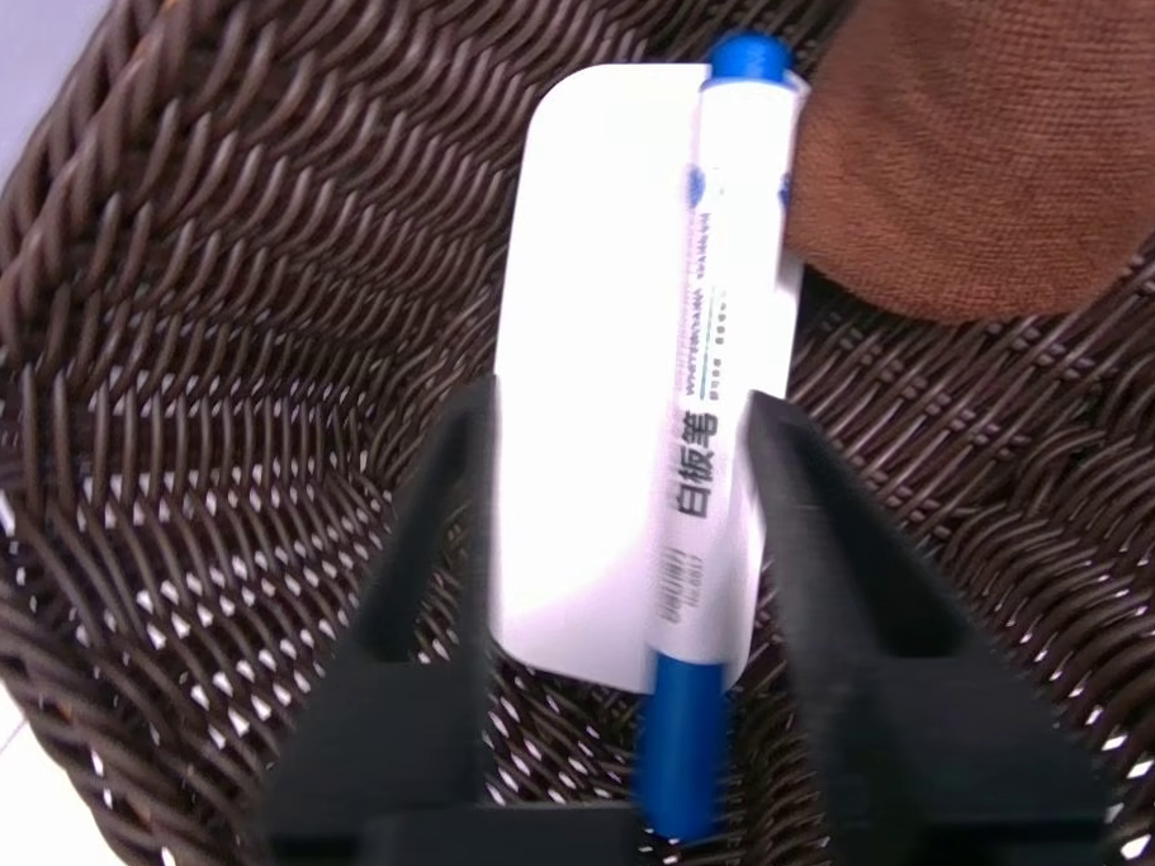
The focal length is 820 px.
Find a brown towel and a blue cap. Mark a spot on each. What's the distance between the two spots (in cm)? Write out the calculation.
Brown towel: pixel (1023, 102), depth ≈ 11.1 cm
Blue cap: pixel (685, 710), depth ≈ 16.6 cm
Gap across the image ≈ 10.8 cm
Depth gap = 16.6 - 11.1 = 5.5 cm
Straight-line distance = sqrt(gap across the image^2 + depth gap^2) = sqrt(10.8^2 + 5.5^2) = 12.1 cm
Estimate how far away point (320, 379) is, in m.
0.212
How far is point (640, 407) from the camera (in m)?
0.162
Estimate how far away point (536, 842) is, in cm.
7.2
